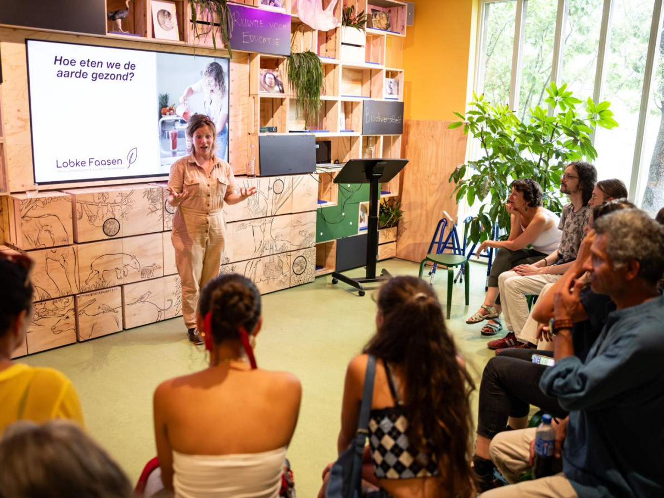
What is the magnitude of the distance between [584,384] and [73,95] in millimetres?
3594

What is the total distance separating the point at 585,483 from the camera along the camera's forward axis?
1774 millimetres

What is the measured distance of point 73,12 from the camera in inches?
147

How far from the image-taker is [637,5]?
5.26m

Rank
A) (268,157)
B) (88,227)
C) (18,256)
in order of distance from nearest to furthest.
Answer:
(18,256), (88,227), (268,157)

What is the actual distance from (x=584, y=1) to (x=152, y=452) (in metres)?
5.22

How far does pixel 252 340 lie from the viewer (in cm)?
177

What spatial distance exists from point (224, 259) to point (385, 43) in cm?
298

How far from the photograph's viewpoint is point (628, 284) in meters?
1.74

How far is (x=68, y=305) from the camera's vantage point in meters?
3.94

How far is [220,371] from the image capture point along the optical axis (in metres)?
1.62

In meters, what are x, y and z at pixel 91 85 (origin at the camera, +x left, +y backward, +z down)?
(1.62, -4.06, -1.11)

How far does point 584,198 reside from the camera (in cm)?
414

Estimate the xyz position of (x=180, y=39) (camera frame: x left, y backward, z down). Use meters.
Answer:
(1.12, -4.45, -1.55)

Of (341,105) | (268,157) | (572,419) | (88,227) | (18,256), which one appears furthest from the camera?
(341,105)

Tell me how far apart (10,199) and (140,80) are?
1231 mm

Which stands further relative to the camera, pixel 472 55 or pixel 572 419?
pixel 472 55

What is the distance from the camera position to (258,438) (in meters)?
1.55

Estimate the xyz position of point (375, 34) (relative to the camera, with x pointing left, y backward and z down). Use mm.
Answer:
(-440, -6093, -2151)

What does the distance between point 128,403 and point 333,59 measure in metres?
3.60

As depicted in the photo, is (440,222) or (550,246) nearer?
(550,246)

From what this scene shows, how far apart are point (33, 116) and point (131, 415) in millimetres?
2023

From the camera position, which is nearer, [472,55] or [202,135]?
[202,135]
